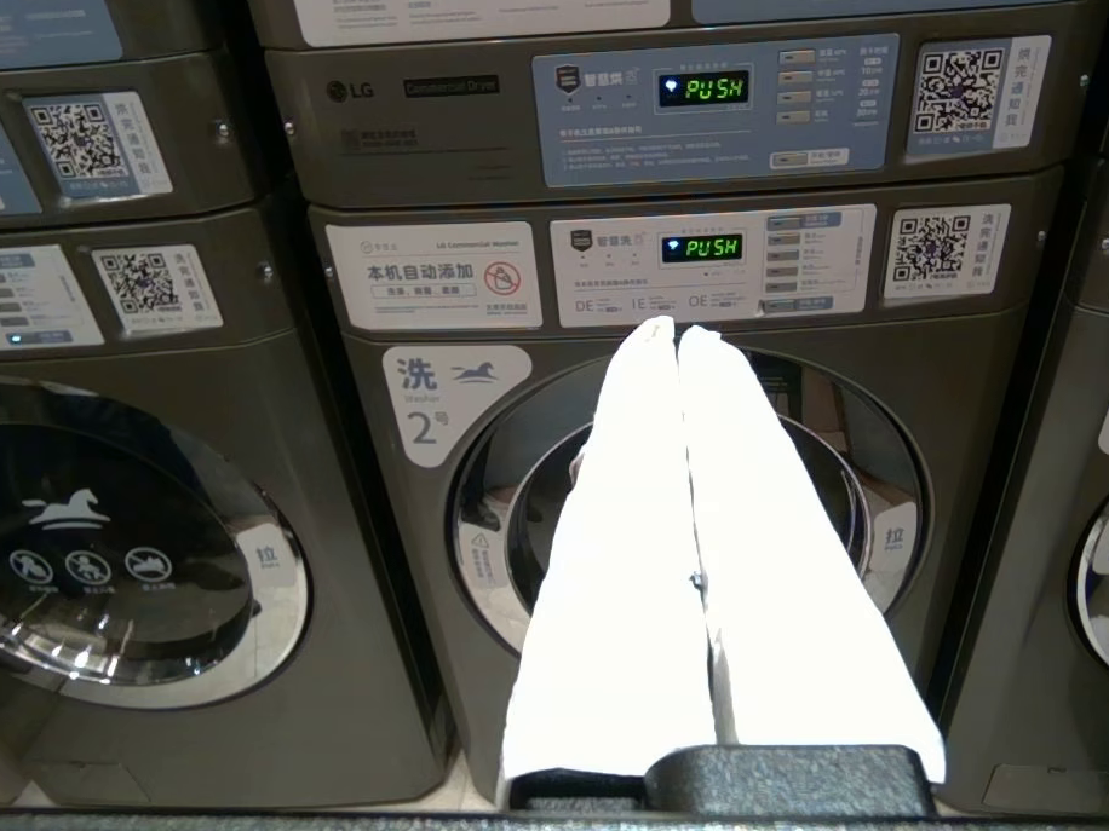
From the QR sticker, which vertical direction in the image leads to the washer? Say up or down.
down

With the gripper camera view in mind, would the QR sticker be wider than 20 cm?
No

